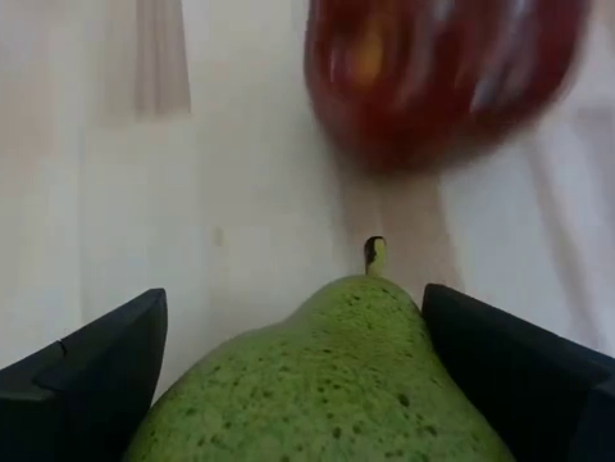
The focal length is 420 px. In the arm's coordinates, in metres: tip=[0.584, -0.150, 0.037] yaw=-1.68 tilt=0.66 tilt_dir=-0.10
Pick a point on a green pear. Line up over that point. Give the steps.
Green pear: at (327, 372)
Going straight down, the gripper lands at: (283, 322)
Offset right in the picture ≈ 0.002 m
Offset up in the picture ≈ -0.017 m
Picture right, in the arm's axes = (cos(yaw), sin(yaw)) = (cos(-1.68), sin(-1.68)) = (-0.109, -0.994)
Picture up, in the arm's axes = (-sin(yaw), cos(yaw)) = (0.994, -0.109)
Move = offset right * picture right + offset up * picture up = 0.002 * (-0.109, -0.994) + (-0.017) * (0.994, -0.109) = (-0.017, 0.000) m
Goal = tip + move = (0.584, -0.150) + (-0.017, 0.000) = (0.567, -0.150) m
Length of the move = sqrt((-0.017)^2 + 0.000^2) = 0.017 m
Lined up before the move (within 0.02 m)? 0.017 < 0.02, so yes
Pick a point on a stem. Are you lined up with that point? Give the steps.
Stem: at (376, 253)
Going straight down, the gripper lands at: (283, 322)
Offset right in the picture ≈ 0.033 m
Offset up in the picture ≈ 0.024 m
Picture right, in the arm's axes = (cos(yaw), sin(yaw)) = (cos(-1.68), sin(-1.68)) = (-0.109, -0.994)
Picture up, in the arm's axes = (-sin(yaw), cos(yaw)) = (0.994, -0.109)
Move = offset right * picture right + offset up * picture up = 0.033 * (-0.109, -0.994) + 0.024 * (0.994, -0.109) = (0.020, -0.035) m
Goal = tip + move = (0.584, -0.150) + (0.020, -0.035) = (0.604, -0.185) m
Length of the move = sqrt(0.020^2 + (-0.035)^2) = 0.040 m
Lined up (within 0.02 m)? 0.040 >= 0.02, so no
